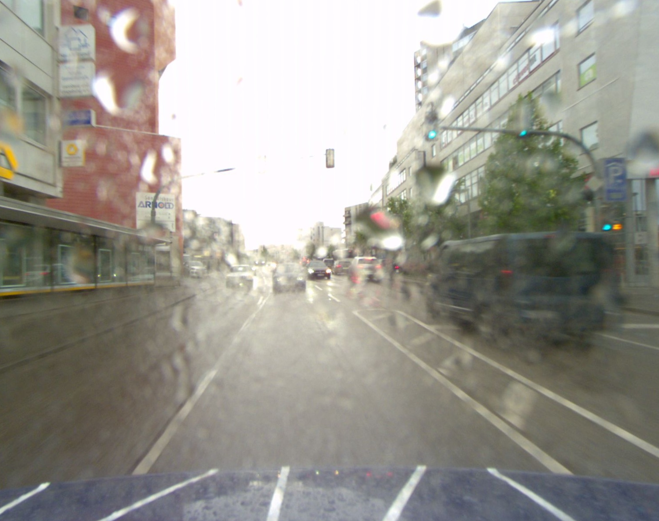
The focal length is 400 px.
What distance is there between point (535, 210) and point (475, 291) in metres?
22.2

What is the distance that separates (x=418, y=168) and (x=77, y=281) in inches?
2237

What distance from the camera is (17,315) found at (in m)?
10.1

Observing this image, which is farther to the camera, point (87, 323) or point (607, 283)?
point (87, 323)

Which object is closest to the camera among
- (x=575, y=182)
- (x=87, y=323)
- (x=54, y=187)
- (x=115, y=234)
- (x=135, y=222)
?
(x=87, y=323)

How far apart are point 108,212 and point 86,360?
25.2m

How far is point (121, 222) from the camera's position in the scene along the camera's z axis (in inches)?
1134

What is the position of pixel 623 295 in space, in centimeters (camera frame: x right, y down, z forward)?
(398, 48, 600)

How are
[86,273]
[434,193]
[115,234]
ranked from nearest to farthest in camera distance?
[115,234] → [86,273] → [434,193]

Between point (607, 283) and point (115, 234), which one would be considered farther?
point (115, 234)

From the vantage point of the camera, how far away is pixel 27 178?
1029 cm

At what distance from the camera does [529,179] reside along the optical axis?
25.0 m

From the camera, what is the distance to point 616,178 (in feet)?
47.8

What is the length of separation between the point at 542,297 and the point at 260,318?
740 cm

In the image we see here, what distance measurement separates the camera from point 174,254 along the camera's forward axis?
102ft

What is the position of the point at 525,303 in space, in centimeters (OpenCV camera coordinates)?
(277, 62, 615)

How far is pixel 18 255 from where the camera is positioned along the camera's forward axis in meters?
10.1

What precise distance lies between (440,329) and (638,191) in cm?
2488

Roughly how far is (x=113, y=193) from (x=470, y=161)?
35.5 metres

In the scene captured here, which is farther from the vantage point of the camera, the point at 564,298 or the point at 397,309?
the point at 397,309

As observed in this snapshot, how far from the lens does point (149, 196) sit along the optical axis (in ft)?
98.6

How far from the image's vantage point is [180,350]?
7.61 m

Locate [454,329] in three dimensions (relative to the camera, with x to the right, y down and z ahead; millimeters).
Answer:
(2712, 1534, 9293)
